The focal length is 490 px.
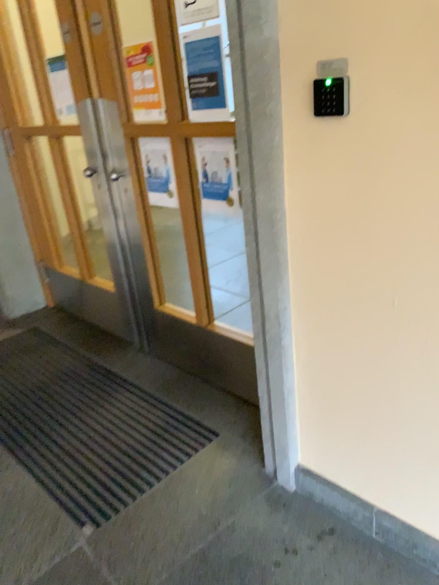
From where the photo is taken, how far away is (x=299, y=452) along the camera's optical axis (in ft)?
5.52

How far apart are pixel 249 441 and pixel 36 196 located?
214cm

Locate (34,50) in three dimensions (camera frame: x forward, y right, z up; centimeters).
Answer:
(251, -95, 121)

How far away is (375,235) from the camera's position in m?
1.20

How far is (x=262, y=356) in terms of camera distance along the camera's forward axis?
161 cm

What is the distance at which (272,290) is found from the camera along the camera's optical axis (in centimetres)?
150

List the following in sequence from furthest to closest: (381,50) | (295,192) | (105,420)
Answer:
1. (105,420)
2. (295,192)
3. (381,50)

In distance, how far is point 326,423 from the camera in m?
1.55

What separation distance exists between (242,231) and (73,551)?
1172 mm

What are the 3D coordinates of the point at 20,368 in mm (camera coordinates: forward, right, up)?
(2748, -1113, -460)

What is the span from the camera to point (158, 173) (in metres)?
2.14

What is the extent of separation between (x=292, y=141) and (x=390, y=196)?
0.30 meters

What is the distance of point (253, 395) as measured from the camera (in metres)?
2.17

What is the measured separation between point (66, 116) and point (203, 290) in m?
1.48

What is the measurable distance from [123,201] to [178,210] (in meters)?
0.40

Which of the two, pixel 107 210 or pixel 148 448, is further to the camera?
pixel 107 210

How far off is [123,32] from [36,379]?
1762 mm

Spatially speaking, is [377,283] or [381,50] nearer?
[381,50]

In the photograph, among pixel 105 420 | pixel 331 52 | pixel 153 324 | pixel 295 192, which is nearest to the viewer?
pixel 331 52

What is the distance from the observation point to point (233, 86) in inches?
53.2

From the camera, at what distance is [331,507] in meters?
1.62

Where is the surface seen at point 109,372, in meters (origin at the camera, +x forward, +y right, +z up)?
(2.60, -0.58, -0.46)

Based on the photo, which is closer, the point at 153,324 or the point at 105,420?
the point at 105,420
